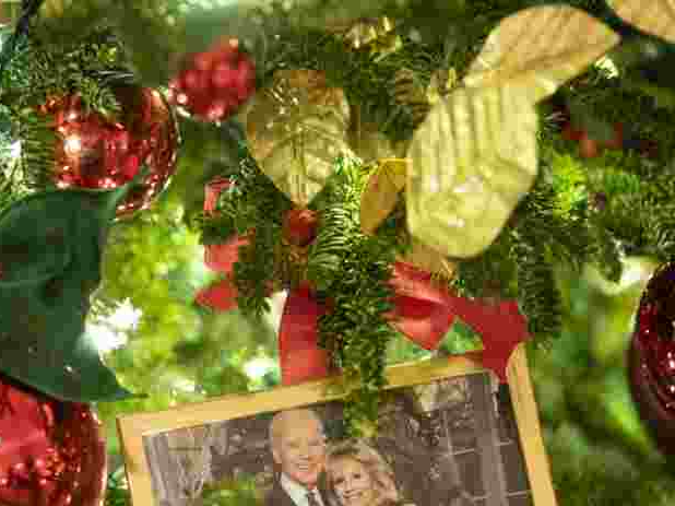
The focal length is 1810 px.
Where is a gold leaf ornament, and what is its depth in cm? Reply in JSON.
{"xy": [472, 167], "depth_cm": 66.4}
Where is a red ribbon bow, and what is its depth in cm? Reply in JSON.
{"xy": [405, 313], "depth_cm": 79.3}
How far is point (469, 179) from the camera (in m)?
0.668
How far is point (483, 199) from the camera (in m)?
0.669
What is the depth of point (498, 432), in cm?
79.3
